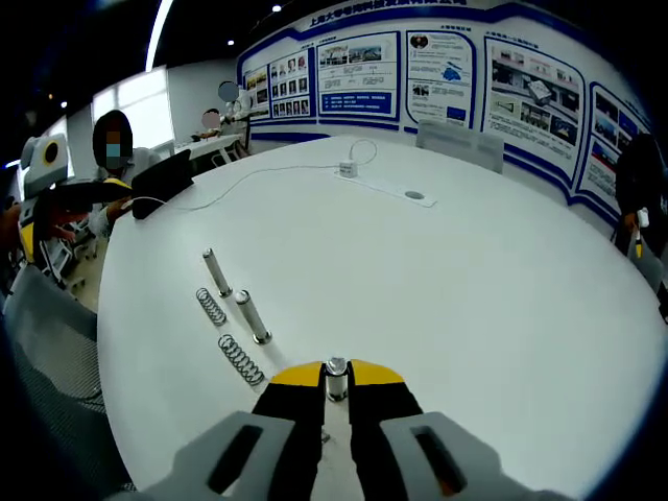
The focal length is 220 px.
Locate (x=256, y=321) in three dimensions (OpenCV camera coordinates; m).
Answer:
(-0.064, 0.050, 0.160)

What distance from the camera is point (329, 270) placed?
0.25 meters

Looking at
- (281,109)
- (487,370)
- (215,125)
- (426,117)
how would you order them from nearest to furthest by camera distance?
1. (487,370)
2. (426,117)
3. (215,125)
4. (281,109)

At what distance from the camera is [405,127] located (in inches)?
72.94

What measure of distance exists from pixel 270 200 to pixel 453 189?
0.42 m

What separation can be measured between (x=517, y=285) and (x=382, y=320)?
0.20 metres

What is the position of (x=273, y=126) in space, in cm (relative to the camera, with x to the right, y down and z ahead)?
(-108.6, -225.5, 316.6)

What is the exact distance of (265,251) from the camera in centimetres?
28.0

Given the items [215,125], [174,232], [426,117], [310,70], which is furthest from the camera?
[215,125]

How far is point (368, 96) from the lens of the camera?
6.184 ft

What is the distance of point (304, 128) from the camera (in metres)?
2.76

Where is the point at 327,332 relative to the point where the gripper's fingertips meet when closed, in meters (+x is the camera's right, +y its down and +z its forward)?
(-0.013, 0.003, 0.061)

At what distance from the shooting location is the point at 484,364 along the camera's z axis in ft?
0.48

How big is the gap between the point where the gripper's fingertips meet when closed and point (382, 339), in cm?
6.5

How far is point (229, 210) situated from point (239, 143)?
2308 mm

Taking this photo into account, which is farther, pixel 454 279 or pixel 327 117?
pixel 327 117

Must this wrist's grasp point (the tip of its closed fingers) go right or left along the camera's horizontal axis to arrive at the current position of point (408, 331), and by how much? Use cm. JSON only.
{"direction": "right", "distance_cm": 6.0}

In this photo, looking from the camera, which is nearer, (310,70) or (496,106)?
(496,106)

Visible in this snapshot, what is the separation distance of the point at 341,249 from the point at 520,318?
0.24 metres

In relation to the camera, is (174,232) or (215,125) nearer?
(174,232)

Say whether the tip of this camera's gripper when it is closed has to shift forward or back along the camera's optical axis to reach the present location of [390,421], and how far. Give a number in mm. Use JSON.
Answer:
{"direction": "back", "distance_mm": 70}

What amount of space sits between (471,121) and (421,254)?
1929 millimetres

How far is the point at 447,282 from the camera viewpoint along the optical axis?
22.9cm

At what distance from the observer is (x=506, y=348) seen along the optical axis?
0.509 feet

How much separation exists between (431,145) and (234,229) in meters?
0.92

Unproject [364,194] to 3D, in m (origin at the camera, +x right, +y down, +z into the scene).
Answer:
(0.053, -0.125, 0.414)

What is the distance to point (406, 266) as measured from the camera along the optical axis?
0.827 ft
